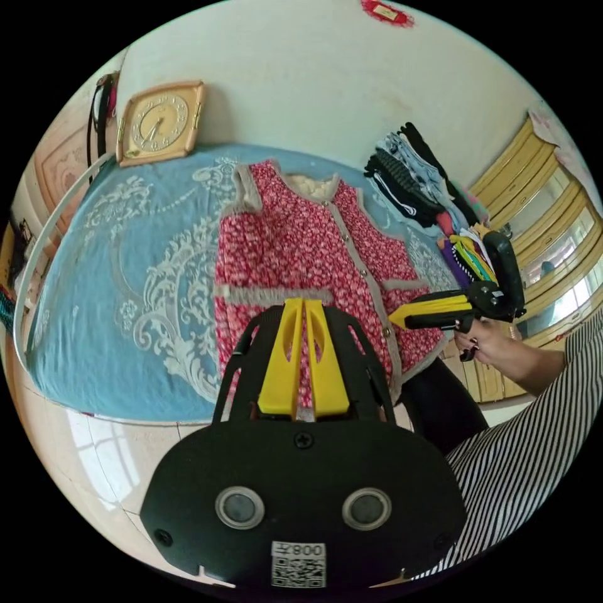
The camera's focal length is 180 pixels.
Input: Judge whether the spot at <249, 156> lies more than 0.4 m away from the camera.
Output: yes
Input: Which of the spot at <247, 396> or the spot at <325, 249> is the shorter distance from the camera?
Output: the spot at <247, 396>
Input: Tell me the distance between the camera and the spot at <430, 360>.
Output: Looks like 0.397 m.
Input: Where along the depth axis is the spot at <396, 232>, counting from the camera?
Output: 0.710 m, roughly.
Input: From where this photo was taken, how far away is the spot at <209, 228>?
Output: The camera is 0.400 m from the spot at <209, 228>.
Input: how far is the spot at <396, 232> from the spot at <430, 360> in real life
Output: That's roughly 0.589 m.
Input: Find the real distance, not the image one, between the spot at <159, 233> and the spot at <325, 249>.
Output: Estimated: 0.450 m.
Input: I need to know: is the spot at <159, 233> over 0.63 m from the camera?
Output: no
